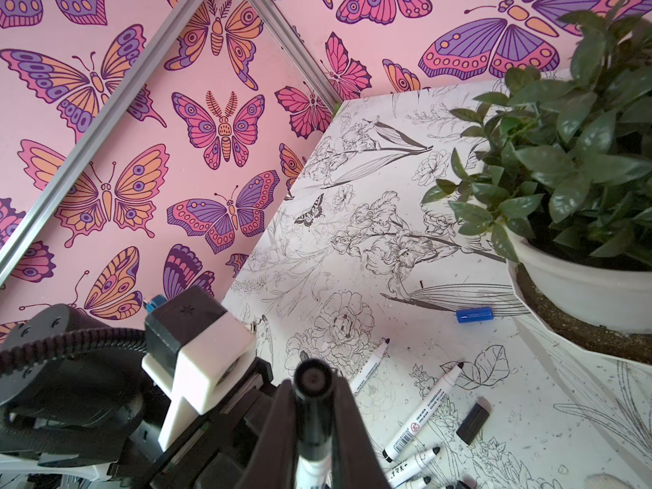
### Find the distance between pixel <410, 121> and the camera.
about 53.2 cm

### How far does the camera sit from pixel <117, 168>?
about 54.5 cm

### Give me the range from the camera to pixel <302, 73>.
about 71.3 cm

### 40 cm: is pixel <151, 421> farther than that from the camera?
no

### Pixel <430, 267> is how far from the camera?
about 37.9 cm

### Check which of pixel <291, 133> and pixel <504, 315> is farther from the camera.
pixel <291, 133>

